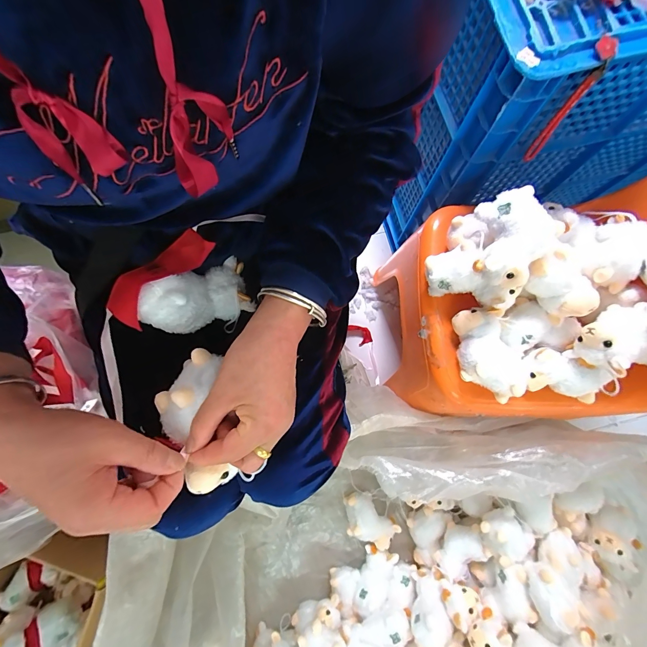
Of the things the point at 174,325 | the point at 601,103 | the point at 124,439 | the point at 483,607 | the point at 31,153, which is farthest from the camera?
the point at 483,607

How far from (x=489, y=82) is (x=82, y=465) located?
55.7 centimetres

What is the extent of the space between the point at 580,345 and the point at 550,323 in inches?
1.83

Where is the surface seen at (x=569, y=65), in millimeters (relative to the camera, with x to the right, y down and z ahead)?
(251, -263, 332)

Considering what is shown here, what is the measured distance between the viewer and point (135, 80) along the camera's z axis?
0.180 meters

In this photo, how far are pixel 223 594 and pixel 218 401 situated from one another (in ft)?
1.874

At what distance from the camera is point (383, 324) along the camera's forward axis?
0.814m

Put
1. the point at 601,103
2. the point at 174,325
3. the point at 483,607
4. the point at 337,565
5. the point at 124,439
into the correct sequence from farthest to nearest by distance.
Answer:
the point at 337,565
the point at 483,607
the point at 601,103
the point at 174,325
the point at 124,439

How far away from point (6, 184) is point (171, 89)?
0.164 m

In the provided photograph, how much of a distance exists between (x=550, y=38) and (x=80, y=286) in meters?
0.566

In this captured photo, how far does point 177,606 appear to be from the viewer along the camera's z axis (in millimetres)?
560

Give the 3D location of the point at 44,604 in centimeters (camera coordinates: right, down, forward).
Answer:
(-54.7, 55.1, 63.9)

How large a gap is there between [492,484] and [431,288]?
12.84 inches

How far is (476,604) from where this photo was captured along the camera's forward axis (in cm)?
55.6

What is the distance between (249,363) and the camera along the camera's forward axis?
0.872ft

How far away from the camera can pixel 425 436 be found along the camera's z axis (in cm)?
59.6

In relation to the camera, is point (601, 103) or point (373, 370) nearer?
point (601, 103)

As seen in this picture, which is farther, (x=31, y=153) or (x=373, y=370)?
(x=373, y=370)

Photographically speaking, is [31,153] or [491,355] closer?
[31,153]

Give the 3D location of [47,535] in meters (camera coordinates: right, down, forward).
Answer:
(-0.390, 0.300, 0.462)

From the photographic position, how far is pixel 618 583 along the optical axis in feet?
1.978

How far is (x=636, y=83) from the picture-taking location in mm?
399

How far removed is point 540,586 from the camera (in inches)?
20.42
